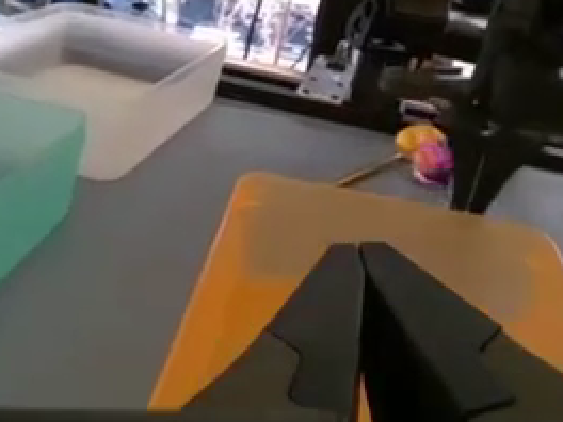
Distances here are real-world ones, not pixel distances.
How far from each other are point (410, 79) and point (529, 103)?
3.30 inches

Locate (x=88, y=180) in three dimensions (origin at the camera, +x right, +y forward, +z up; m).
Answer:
(-0.143, 0.514, 0.024)

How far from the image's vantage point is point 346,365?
0.221ft

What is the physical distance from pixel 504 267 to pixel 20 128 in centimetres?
32.0

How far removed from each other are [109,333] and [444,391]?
323mm

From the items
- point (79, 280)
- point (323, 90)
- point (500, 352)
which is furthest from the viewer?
point (323, 90)

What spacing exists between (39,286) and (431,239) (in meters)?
0.227

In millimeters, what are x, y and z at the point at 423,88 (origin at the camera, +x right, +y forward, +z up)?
(100, 481, 87)

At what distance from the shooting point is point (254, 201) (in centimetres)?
40.9

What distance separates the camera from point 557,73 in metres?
0.443

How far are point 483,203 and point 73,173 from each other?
285 mm

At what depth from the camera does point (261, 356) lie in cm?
6.9

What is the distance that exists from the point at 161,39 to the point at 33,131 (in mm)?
293

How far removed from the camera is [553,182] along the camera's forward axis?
0.679 m

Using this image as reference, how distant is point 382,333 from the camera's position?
0.086m

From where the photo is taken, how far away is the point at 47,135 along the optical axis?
1.479 feet

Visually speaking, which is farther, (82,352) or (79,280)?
(79,280)

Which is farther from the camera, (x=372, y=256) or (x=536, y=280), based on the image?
(x=536, y=280)

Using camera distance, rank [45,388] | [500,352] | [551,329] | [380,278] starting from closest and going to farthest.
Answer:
1. [500,352]
2. [380,278]
3. [45,388]
4. [551,329]

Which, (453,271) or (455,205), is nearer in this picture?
(453,271)

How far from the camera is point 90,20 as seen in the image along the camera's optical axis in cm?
72.9

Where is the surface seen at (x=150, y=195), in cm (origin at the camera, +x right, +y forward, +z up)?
(-9.6, 51.1, 1.3)

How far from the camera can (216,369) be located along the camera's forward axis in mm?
355
